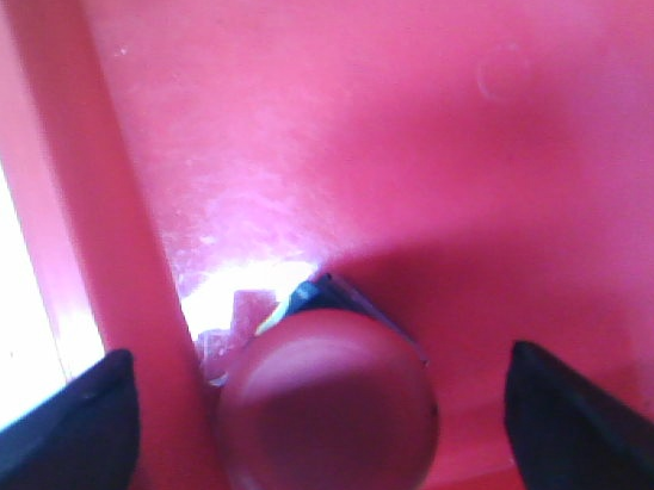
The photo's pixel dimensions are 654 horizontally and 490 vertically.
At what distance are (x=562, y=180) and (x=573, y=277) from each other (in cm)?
2.8

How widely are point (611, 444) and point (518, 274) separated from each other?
9.5cm

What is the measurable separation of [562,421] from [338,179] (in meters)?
0.100

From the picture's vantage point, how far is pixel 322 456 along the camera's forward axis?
0.325 ft

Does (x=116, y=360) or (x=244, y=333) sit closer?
(x=116, y=360)

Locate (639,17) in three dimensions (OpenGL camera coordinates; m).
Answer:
(0.089, 0.065, -0.169)

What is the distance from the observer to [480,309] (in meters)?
0.173

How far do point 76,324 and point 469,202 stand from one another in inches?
4.42

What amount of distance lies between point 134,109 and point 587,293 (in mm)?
144

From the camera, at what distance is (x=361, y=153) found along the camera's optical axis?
6.88 inches

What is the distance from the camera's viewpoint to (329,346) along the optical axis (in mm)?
99

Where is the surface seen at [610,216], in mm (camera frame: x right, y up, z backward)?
(81, 8, -170)

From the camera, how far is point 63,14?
0.552 feet

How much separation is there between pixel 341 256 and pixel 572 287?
0.067 m

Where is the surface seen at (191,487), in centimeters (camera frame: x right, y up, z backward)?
(-3.7, -6.6, -16.2)

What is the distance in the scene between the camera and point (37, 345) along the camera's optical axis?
0.182m

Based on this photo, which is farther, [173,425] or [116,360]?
[173,425]

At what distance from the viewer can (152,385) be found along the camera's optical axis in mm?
159

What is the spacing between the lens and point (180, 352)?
0.571ft

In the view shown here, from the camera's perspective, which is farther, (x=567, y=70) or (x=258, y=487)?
(x=567, y=70)

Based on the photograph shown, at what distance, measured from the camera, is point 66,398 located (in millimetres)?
92
